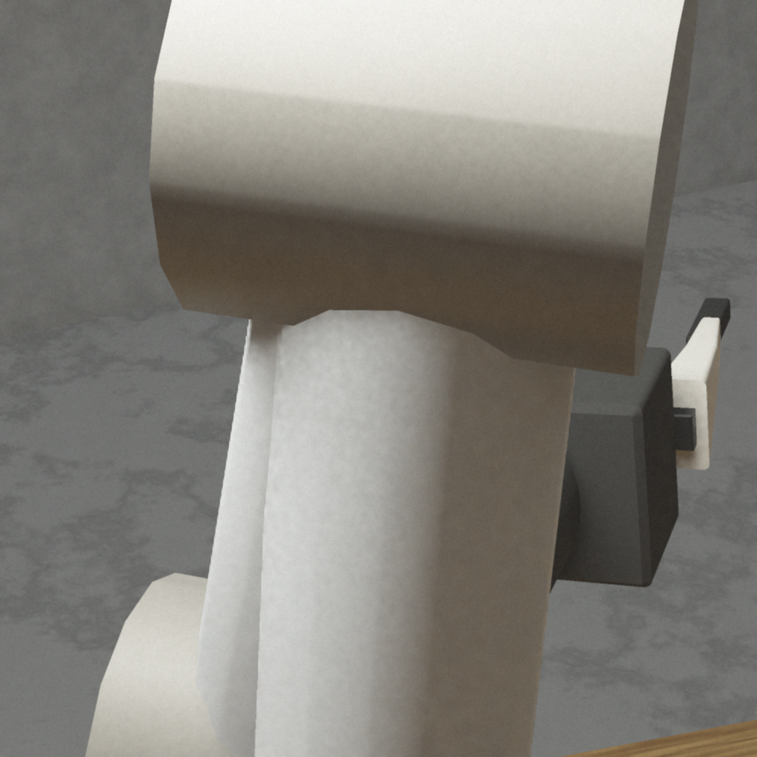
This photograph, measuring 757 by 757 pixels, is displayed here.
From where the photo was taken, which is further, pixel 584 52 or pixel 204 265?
pixel 204 265

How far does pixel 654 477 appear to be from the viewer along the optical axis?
0.455 metres

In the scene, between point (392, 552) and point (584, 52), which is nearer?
point (584, 52)

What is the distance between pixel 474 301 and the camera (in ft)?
0.782

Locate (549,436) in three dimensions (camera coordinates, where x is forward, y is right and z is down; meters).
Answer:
(0.266, 0.029, 0.010)

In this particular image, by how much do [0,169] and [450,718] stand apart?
2.764 m

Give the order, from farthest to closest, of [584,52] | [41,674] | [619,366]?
[41,674] > [619,366] > [584,52]

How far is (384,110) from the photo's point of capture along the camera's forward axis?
22.9cm

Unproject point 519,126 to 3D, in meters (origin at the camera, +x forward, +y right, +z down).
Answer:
(0.225, 0.020, -0.036)

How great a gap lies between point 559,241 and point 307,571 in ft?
0.256

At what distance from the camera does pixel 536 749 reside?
6.717 ft

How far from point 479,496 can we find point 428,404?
1.9 cm

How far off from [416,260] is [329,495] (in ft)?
0.155

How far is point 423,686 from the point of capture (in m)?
0.271

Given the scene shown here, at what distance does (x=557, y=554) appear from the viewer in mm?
428

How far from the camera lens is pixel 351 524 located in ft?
0.861

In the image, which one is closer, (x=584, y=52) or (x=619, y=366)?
(x=584, y=52)

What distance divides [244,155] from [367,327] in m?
0.034

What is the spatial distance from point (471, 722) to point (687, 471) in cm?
247.8

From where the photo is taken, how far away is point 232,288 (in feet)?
0.826

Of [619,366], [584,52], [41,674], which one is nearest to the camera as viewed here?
[584,52]

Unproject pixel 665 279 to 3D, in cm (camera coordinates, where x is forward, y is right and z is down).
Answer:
(343.9, 62.2, -21.5)

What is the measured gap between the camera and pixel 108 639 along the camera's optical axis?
2219 mm
